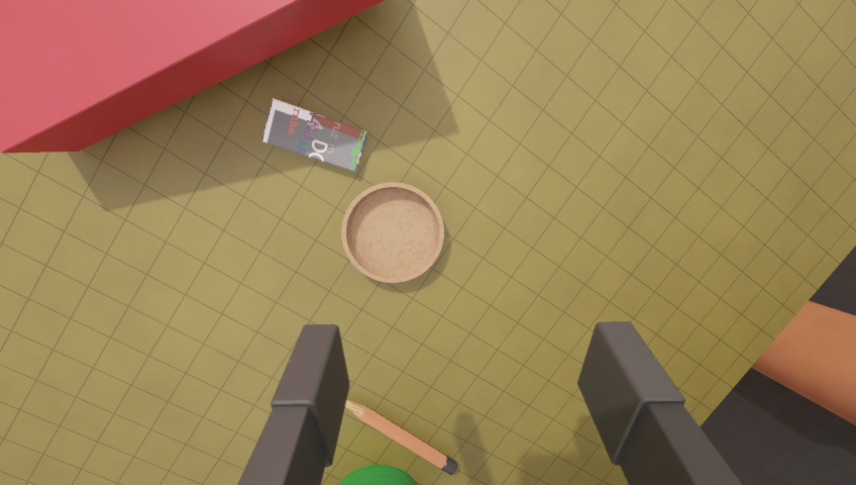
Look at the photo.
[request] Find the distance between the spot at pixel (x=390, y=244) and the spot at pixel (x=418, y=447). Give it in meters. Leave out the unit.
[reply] 0.150
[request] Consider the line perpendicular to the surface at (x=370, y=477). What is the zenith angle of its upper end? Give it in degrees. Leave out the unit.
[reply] 84
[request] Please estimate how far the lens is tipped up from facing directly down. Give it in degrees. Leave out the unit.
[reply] 14
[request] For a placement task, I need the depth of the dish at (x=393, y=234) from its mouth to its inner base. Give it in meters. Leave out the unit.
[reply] 0.010
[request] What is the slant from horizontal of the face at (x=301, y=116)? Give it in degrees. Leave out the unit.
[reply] 1
